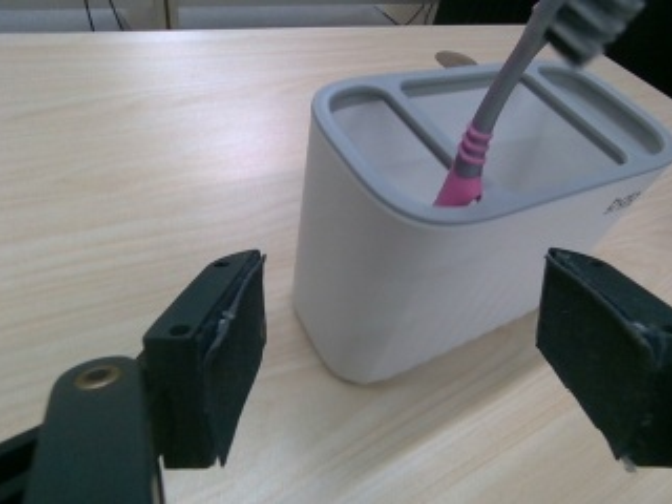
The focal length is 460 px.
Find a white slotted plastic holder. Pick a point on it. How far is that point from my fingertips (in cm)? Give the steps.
Where the fingertips would meet: at (398, 282), depth ≈ 11.4 cm
White slotted plastic holder: at (418, 274), depth ≈ 14.5 cm
Forward = object depth − fingertip depth = 14.5 − 11.4 = 3.1 cm
Right of the fingertips ≈ 0.9 cm
Down from the fingertips ≈ -0.1 cm
Distance = √(forward² + right² + down²) = √(3.1² + 0.9² + (-0.1)²) = 3.2 cm
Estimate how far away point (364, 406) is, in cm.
20.4
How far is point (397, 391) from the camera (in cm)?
21.2
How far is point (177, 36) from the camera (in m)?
0.389
